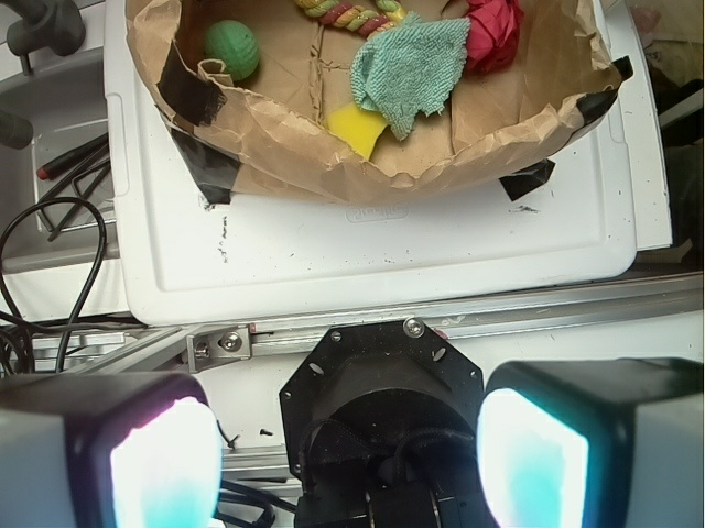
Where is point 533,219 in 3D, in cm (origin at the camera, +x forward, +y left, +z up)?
(26.8, -14.9, 3.7)

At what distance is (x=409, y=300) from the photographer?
0.883 feet

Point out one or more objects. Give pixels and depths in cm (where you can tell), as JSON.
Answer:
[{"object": "metal rail", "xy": [286, 342], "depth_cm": 27.5}, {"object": "white tray", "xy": [364, 249], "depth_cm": 27.3}, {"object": "blue cloth", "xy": [408, 67]}]

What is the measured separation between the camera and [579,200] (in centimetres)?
26.7

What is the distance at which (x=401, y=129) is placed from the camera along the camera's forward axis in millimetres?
255

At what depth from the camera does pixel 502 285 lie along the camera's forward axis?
0.873 ft

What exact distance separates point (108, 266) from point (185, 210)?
0.083 metres

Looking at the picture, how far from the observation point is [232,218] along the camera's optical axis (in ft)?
0.913

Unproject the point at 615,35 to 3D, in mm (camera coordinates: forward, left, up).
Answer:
(272, -235, 195)

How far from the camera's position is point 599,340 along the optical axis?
26.7 cm

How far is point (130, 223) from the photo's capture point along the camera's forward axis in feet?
0.914

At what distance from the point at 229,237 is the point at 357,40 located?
0.180m

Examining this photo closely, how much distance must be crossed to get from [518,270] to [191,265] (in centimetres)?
24.7

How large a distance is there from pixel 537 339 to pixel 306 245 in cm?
18.8

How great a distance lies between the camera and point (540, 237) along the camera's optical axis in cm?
26.7
